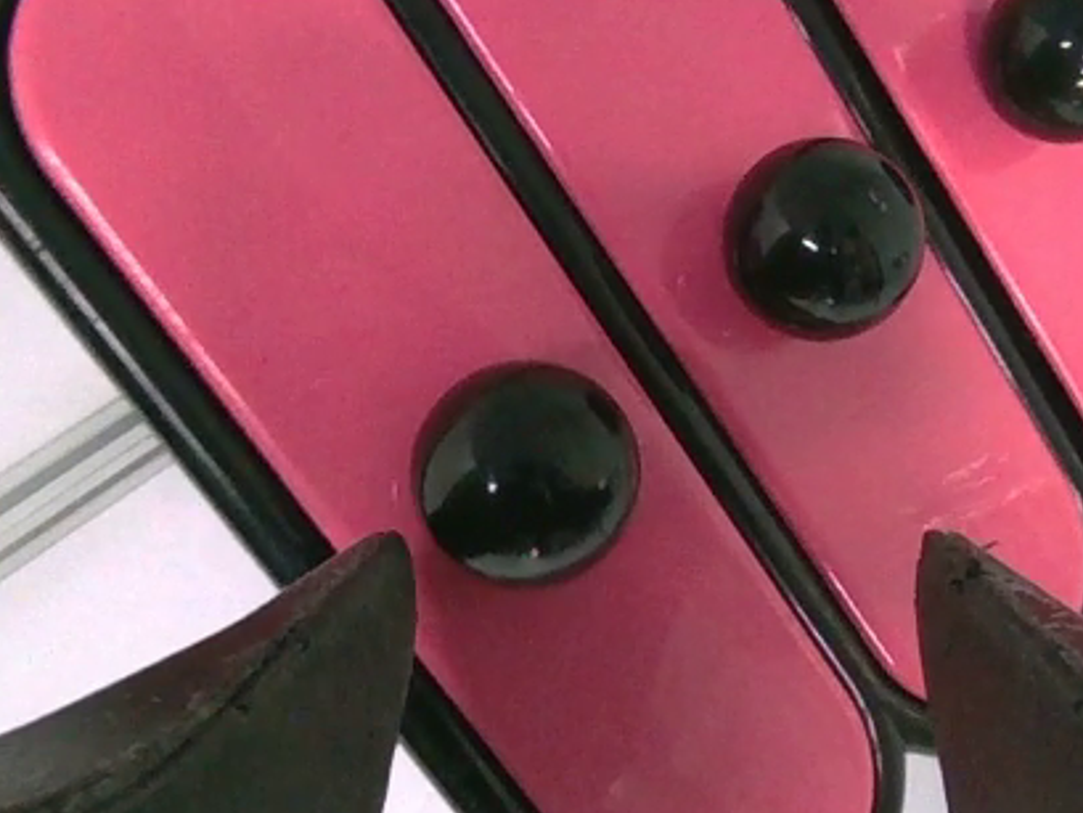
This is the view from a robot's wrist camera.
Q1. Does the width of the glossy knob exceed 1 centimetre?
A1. yep

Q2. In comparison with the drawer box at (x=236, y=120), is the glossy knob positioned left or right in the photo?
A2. right

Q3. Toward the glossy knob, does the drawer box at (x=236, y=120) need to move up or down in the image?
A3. down

